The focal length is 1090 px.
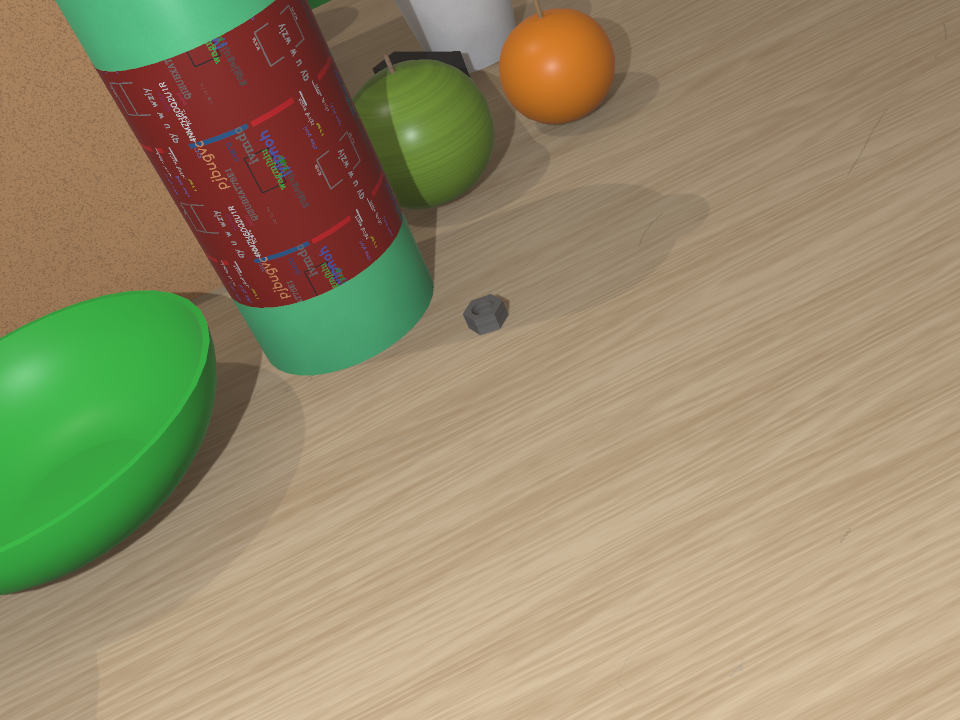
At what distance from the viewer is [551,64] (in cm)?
56.2

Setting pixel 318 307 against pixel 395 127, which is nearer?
pixel 318 307

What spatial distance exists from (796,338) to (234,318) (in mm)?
290

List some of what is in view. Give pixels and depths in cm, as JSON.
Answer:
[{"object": "nut", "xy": [485, 314], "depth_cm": 47.0}]

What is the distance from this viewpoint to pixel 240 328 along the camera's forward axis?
550 millimetres

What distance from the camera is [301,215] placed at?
1.461 ft

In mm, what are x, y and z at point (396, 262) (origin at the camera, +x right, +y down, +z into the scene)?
(-37, -43, 483)

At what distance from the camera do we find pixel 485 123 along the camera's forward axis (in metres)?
0.549

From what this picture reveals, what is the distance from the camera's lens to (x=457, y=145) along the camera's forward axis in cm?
53.6

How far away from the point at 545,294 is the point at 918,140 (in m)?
0.175

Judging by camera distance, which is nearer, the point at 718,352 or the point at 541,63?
the point at 718,352

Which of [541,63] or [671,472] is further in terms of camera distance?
[541,63]

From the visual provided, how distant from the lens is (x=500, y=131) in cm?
62.2

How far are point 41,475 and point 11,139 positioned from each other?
0.163m

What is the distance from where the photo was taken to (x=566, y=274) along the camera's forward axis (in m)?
0.488

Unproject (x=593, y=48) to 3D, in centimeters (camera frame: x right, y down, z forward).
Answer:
(5.9, -16.2, 56.6)

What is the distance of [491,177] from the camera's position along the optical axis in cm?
58.3

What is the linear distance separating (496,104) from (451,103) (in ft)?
0.408
